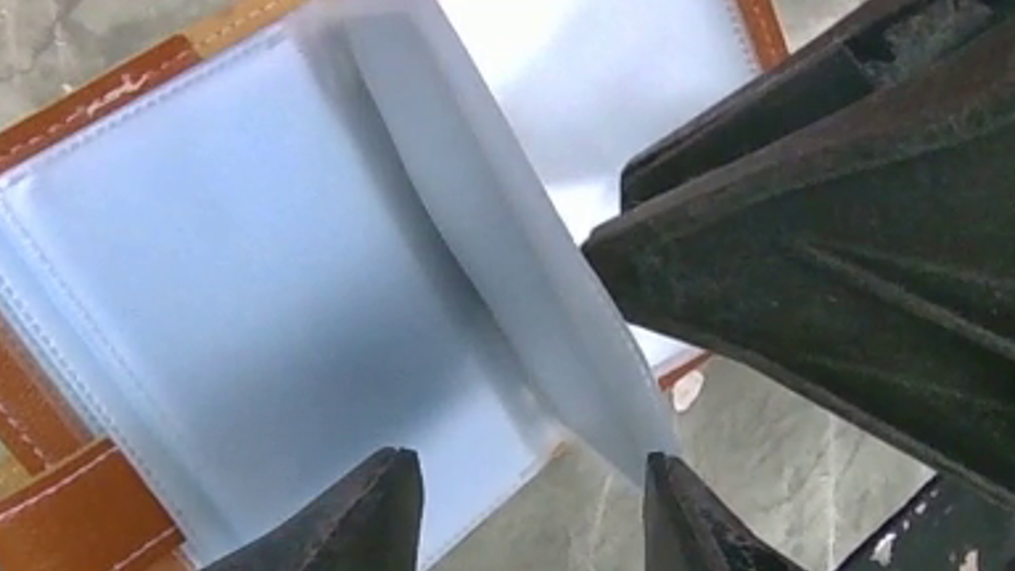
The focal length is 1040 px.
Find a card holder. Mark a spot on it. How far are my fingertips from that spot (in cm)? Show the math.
Where the fingertips would meet: at (580, 486), depth ≈ 14.9 cm
Card holder: at (640, 43), depth ≈ 18.8 cm
Ahead = object depth − fingertip depth = 18.8 − 14.9 = 3.9 cm
Right of the fingertips ≈ 1.1 cm
Down from the fingertips ≈ -7.5 cm
Distance = √(ahead² + right² + down²) = √(3.9² + 1.1² + (-7.5)²) = 8.5 cm
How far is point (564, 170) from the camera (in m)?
0.192
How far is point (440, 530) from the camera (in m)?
0.197
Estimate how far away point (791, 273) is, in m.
0.140
